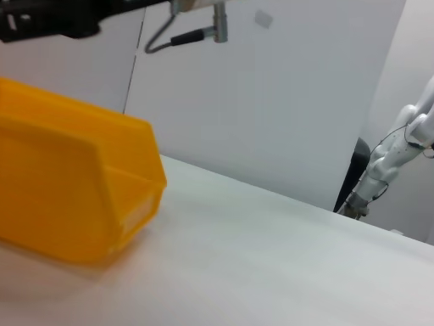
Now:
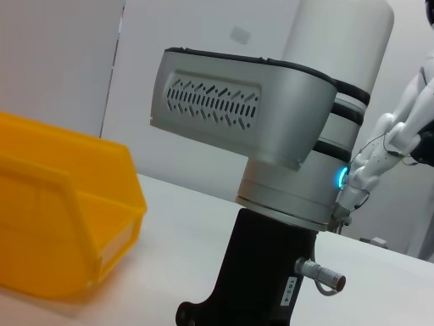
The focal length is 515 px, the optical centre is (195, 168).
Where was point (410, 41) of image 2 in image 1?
out of view
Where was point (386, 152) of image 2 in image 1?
[407, 143]
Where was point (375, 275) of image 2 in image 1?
[388, 258]
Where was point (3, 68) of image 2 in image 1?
[33, 44]
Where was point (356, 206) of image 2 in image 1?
[374, 197]
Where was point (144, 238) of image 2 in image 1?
[163, 213]
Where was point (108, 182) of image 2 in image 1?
[131, 156]
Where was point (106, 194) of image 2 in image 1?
[128, 169]
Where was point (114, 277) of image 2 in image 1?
[134, 247]
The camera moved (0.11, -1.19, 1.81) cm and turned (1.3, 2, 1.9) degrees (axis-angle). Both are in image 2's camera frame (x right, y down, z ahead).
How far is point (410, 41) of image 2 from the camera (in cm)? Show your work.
In image 1: out of view, so can't triangulate
Estimated depth ~ 233.3 cm
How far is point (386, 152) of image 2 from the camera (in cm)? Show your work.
In image 1: (407, 143)
Lens distortion: small
With the camera's turn undone = (407, 143) rotated by (-1.3, -2, -1.9) degrees = (385, 148)
Shift in y = 148 - 152 = -4 px, too small to triangulate
Estimated depth ~ 191.2 cm
